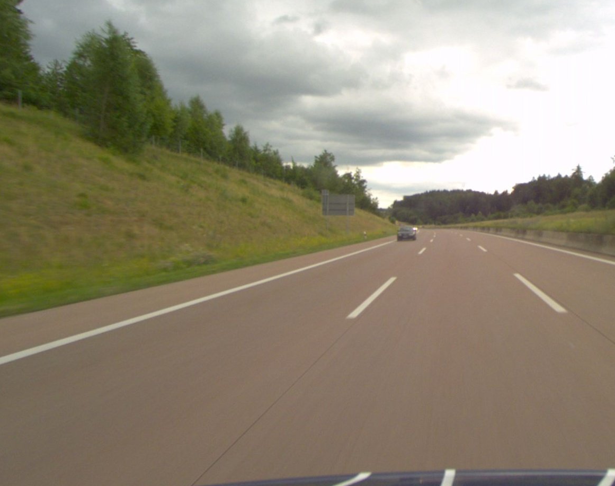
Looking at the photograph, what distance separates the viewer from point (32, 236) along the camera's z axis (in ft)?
69.0

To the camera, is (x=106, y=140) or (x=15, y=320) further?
(x=106, y=140)

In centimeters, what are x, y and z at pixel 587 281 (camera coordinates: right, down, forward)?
(709, 102, 1085)

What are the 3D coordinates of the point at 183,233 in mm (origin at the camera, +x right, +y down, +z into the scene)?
(-5977, -514, 29015)

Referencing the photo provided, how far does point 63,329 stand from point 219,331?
10.4 ft

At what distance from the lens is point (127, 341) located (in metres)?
8.68

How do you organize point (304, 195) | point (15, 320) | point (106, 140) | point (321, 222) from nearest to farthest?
point (15, 320)
point (106, 140)
point (321, 222)
point (304, 195)

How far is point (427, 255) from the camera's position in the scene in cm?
2368

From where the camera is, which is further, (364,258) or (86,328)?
(364,258)

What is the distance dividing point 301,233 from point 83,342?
127 ft

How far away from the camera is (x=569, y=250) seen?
22157 mm

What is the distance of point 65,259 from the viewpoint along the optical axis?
2029 cm

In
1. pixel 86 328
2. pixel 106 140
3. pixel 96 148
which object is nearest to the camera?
pixel 86 328

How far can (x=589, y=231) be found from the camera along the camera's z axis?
20.5 m

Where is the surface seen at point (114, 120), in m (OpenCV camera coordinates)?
(-13.35, -9.27, 42.08)

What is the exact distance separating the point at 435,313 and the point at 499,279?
488cm

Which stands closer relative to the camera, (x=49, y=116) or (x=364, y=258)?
(x=364, y=258)

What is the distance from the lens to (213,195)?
45137 mm

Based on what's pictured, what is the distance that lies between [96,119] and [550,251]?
35234 millimetres

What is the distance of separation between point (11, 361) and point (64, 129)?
37.0m

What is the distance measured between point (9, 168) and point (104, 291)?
15564 millimetres

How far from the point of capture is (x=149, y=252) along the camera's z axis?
24594 millimetres

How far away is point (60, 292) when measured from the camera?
15.9m
